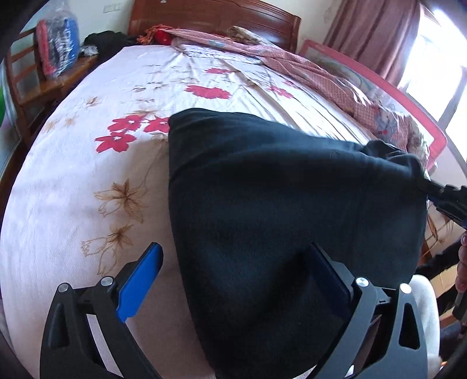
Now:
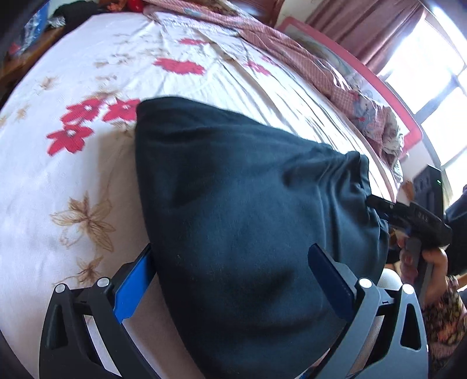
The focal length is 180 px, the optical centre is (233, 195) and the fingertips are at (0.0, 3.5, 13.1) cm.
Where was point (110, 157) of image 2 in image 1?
[149, 157]
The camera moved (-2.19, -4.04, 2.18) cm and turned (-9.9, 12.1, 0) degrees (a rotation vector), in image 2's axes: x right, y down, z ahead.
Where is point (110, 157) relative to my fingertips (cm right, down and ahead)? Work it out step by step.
In image 1: (149, 157)
Lens distortion: noticeable, but triangulation still works here
Corrected for the turn = (149, 157) rotated by (9.9, -12.1, 0) degrees = (90, 115)
Shift in y = 115 - 157 = -42 px
Pixels from centre = 115 - 195 = -80 px
Depth = (focal length × move down - pixels from centre × move ahead) / shift = (180 × (-4.04) - (-80) × 2.18) / (-42) = (-727.2 - (-174.4)) / (-42) = -552.8 / (-42) = 13.2 cm
Right of the camera ≈ -11.1 cm
Down from the camera ≈ -3.4 cm
Offset = (right, down, depth) - fingertips = (-11.1, -3.4, 13.2) - (0.0, 3.5, 13.1) = (-11.1, -6.9, 0.1) cm
Between the fingers? no
